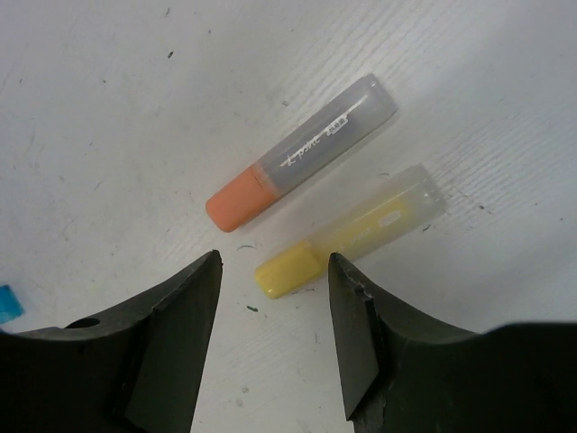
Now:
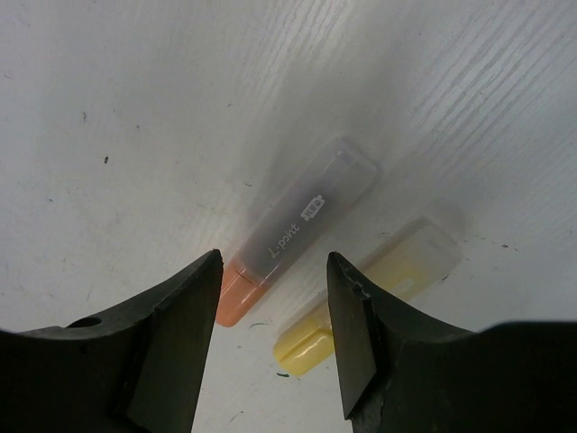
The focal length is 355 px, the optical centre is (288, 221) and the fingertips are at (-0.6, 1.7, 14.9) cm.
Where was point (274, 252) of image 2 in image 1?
[291, 160]
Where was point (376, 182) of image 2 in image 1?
[389, 123]
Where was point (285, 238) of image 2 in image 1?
[304, 148]
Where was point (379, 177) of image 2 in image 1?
[393, 119]
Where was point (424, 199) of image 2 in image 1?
[424, 147]
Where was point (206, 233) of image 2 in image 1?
[233, 142]
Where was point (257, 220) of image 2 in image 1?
[282, 137]
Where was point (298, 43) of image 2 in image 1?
out of view
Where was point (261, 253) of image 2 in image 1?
[278, 161]
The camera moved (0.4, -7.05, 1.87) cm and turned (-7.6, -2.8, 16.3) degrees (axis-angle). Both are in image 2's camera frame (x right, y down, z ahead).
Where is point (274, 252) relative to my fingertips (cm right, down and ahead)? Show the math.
Match in image 1: (291, 160)
Lens distortion: small
Corrected for the turn = (291, 160) rotated by (7.6, 2.8, -16.3) degrees = (284, 110)
Shift in y = 110 − 252 = -142 px
Pixels from centre = 110 − 221 = -111 px
Depth = (focal length × move down − pixels from centre × move ahead) / shift = (355 × (-7.05) − (-111) × 1.87) / (-142) = (-2502.75 − (-207.57)) / (-142) = -2295.18 / (-142) = 16.2 cm
Right of the camera = (x − centre x) × depth / focal length = (274 − 288) × 16.2 / 355 = -0.6 cm
Down from the camera = (y − centre y) × depth / focal length = (252 − 221) × 16.2 / 355 = 1.4 cm
Offset = (right, down, depth) − fingertips = (-0.6, 1.4, 16.2) − (-0.6, 1.7, 14.9) = (0.0, -0.3, 1.3) cm
Would the fingertips close on that exact spot? maybe
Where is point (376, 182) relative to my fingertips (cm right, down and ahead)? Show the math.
Match in image 1: (389, 123)
Lens distortion: small
Corrected for the turn = (389, 123) rotated by (7.6, 2.8, -16.3) degrees = (373, 40)
Shift in y = 40 − 182 = -142 px
Pixels from centre = 40 − 221 = -181 px
Depth = (focal length × move down − pixels from centre × move ahead) / shift = (355 × (-7.05) − (-181) × 1.87) / (-142) = (-2502.75 − (-338.47)) / (-142) = -2164.28 / (-142) = 15.2 cm
Right of the camera = (x − centre x) × depth / focal length = (376 − 288) × 15.2 / 355 = 3.8 cm
Down from the camera = (y − centre y) × depth / focal length = (182 − 221) × 15.2 / 355 = -1.7 cm
Offset = (right, down, depth) − fingertips = (3.8, -1.7, 15.2) − (-0.6, 1.7, 14.9) = (4.4, -3.4, 0.3) cm
Would the fingertips close on that exact spot? no
